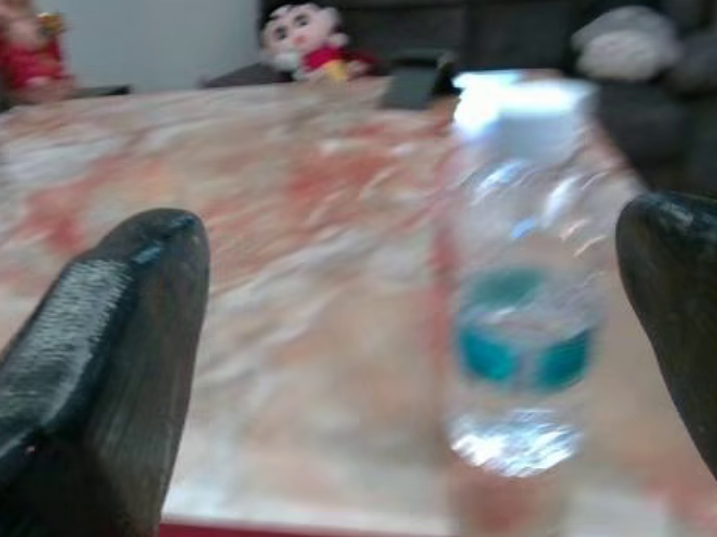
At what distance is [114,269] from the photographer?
69mm

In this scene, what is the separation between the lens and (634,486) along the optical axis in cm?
22.9

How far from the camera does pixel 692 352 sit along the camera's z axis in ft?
0.262

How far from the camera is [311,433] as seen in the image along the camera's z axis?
269 millimetres

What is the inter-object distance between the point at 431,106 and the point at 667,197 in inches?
28.70

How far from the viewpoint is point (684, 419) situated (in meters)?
0.084

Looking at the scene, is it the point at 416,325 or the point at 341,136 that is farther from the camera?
the point at 341,136

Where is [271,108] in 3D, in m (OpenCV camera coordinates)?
(-0.119, -0.218, 0.864)

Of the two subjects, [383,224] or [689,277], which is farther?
[383,224]

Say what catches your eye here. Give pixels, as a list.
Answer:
- doll (303,38)

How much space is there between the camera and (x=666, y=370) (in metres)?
0.089

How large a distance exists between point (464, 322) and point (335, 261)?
0.662 ft

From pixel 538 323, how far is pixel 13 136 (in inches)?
34.93

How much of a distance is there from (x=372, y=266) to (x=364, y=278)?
1.7 centimetres

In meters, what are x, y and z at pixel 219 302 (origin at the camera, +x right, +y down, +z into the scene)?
(-0.083, 0.020, 0.377)

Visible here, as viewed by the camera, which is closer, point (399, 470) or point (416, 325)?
point (399, 470)

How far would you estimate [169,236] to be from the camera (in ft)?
0.263

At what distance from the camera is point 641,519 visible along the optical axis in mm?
217
